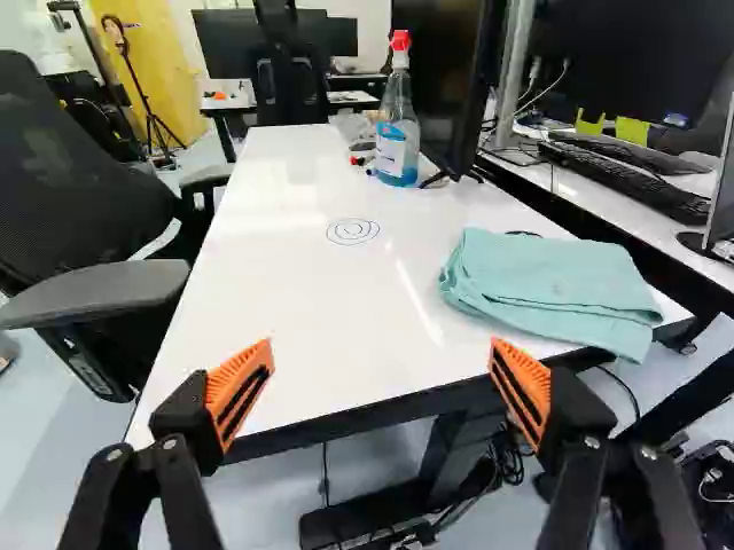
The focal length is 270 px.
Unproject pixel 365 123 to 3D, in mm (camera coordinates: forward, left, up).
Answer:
(1028, 45, 615)

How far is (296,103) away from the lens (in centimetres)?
145.2

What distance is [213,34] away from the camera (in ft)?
4.81

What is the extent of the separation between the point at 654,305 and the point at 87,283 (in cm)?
63.3

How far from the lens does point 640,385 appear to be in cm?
111.9

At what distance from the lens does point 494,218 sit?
504 millimetres

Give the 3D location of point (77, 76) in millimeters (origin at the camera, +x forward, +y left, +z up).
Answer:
(2682, 3121, 2193)

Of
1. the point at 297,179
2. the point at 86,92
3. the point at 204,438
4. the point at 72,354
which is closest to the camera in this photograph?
the point at 204,438

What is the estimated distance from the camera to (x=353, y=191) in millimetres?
593

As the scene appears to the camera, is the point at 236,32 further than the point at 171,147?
No

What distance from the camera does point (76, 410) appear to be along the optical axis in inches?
39.14

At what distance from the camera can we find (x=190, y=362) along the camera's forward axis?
23.3 centimetres

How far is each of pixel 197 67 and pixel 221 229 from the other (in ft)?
19.71

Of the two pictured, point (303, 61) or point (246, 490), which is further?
point (303, 61)

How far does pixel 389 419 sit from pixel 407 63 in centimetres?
59.8

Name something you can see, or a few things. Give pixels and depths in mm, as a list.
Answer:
- red nozzle (400, 41): 473 mm
- long white-topped counter (286, 287): 325 mm
- pale green folded cloth towel (551, 287): 331 mm

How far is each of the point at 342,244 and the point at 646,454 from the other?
1.235 ft

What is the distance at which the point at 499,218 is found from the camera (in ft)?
1.66
